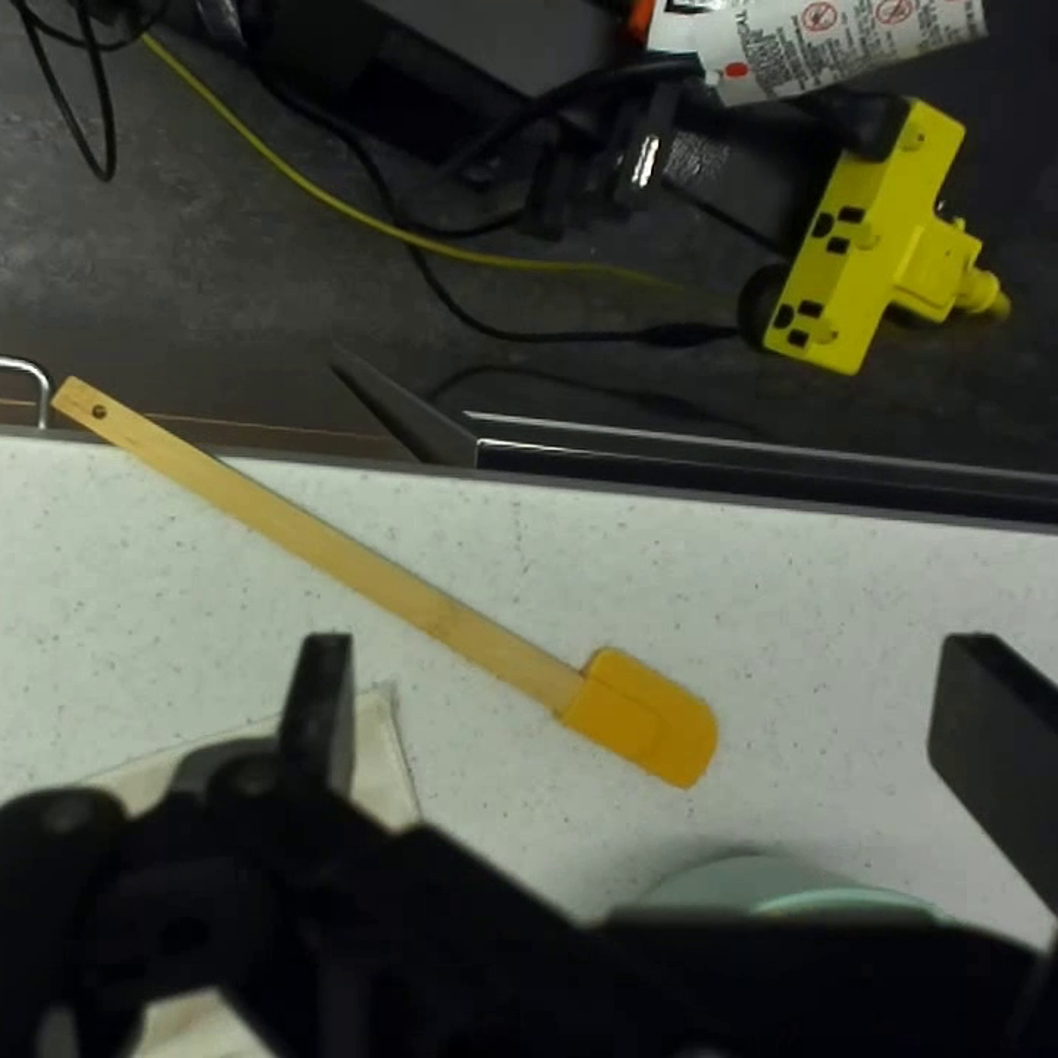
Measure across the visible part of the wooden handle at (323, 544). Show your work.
Physical size ≈ 22.1 cm
Opposite edges: (62, 386), (575, 697)
Apparent size = √((575 − 62)² + (697 − 386)²) = 600 px
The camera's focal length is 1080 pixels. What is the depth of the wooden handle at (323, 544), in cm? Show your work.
Distance = focal length × physical size ÷ apparent size = 1080 × 22.1 ÷ 600 = 39.8 cm
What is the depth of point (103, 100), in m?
1.081
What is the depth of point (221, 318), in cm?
116.5
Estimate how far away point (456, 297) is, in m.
1.179
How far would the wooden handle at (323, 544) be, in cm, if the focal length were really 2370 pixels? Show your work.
Distance = focal length × physical size ÷ apparent size = 2370 × 22.1 ÷ 600 = 87.3 cm
